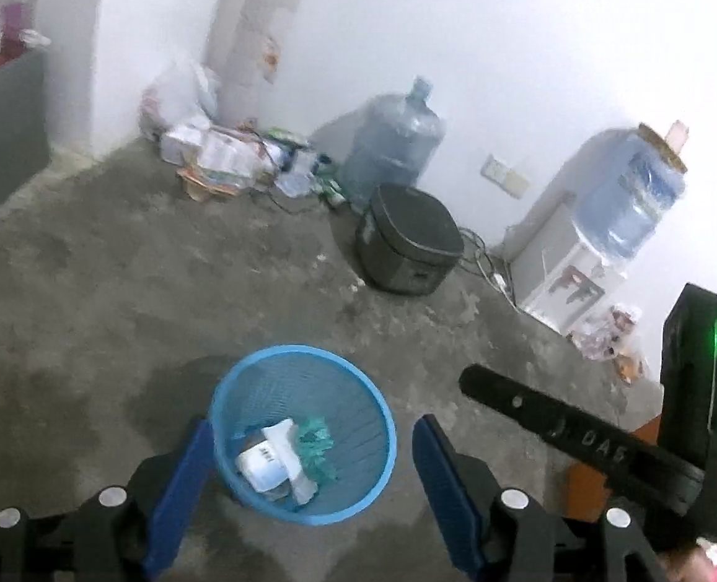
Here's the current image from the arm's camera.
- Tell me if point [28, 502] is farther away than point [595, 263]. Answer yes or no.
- No.
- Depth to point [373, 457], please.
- About 48.0 cm.
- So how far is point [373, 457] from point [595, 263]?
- About 101.3 cm.
